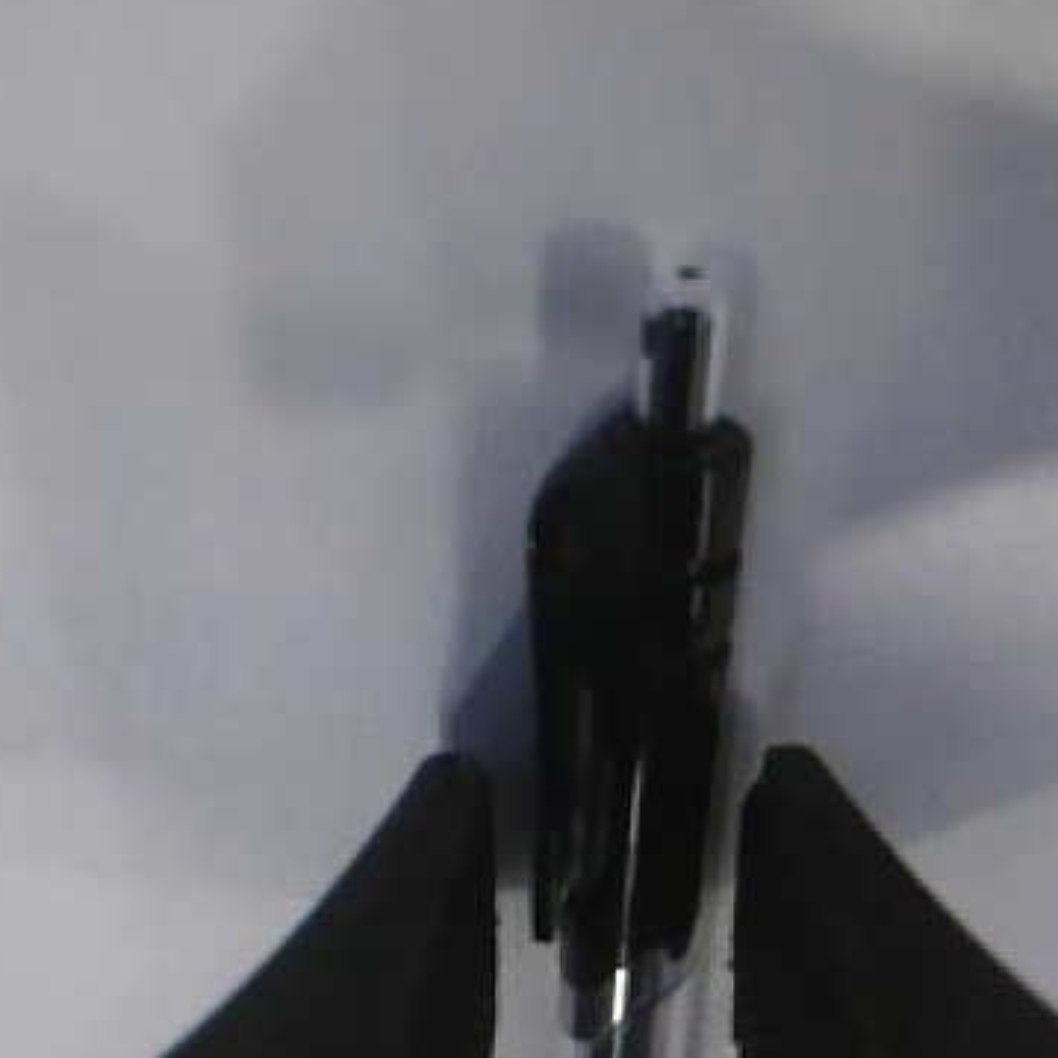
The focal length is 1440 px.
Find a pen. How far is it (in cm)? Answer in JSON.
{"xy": [638, 511], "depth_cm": 10.0}
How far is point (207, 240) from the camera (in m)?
0.10
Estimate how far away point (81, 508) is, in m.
0.11
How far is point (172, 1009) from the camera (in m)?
0.13
